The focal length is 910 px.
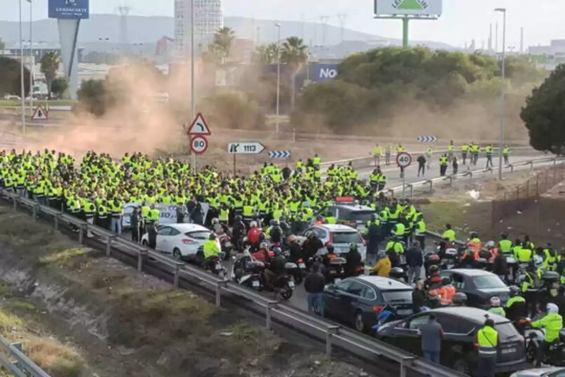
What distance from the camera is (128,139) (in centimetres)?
7025

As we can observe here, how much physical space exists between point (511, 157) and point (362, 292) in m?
47.3

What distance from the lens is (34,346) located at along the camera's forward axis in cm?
1580

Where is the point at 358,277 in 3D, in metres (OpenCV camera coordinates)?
(1.50, 1.76, 18.08)

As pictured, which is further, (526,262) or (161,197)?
(161,197)

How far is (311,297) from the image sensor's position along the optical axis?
1838cm

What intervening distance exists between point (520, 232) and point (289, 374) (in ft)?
60.9

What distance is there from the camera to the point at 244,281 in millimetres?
19797

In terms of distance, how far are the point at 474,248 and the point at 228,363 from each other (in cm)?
875

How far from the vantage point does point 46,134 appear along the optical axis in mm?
71125

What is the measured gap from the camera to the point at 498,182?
45.8m

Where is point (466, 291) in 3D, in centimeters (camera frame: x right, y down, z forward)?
(370, 208, 1839)

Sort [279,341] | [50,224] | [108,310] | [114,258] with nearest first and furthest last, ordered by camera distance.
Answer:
[279,341]
[108,310]
[114,258]
[50,224]

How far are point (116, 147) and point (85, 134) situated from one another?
523 centimetres

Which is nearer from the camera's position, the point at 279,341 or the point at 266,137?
the point at 279,341

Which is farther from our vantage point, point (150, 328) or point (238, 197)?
point (238, 197)

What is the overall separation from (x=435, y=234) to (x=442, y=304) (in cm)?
1223

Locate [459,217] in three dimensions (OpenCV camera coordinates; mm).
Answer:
(6876, 1126, 35500)

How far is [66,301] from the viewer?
21203 mm

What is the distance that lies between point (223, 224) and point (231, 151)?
638 centimetres

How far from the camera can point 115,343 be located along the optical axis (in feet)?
59.3

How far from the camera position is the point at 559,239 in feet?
100

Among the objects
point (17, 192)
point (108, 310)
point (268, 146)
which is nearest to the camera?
point (108, 310)
